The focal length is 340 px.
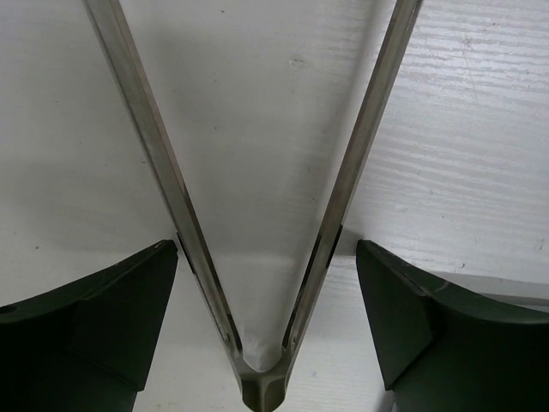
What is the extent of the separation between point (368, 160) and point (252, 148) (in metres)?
0.047

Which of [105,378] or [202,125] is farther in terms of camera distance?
[202,125]

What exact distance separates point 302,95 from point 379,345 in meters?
0.095

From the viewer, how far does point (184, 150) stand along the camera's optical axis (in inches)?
5.32

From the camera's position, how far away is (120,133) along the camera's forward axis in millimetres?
133

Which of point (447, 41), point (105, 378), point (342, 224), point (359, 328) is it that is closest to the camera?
point (105, 378)

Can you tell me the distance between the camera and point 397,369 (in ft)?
0.331

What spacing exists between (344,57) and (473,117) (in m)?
0.055

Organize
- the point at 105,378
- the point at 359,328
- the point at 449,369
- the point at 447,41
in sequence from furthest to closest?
the point at 359,328, the point at 447,41, the point at 105,378, the point at 449,369

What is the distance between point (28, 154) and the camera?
0.137 m

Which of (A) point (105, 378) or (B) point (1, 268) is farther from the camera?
(B) point (1, 268)

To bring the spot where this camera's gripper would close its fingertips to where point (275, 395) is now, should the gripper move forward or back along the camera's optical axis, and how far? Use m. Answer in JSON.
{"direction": "forward", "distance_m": 0.026}

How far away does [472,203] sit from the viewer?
0.461 ft

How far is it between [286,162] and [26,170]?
109 mm

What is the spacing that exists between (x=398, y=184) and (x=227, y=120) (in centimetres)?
7.4

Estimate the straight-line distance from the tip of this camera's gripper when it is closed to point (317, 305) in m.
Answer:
0.040

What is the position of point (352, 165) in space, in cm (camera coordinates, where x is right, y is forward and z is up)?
(3.0, 13.6, 1.8)

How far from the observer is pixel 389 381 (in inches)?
4.28

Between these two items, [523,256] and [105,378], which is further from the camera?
[523,256]

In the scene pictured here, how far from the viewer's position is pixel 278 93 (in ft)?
0.415

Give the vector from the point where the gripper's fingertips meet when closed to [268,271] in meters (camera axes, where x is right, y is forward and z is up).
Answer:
(0.002, 0.005, -0.012)

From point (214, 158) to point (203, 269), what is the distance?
0.174ft

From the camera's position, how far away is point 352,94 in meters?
0.126

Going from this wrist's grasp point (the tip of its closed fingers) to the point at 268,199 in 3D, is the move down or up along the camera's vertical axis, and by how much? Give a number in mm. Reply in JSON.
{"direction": "up", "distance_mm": 21}

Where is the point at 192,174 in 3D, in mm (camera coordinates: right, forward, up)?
(-35, 139, 15)

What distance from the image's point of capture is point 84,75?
4.95 inches

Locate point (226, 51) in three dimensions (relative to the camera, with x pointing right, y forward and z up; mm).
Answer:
(-19, 122, 58)
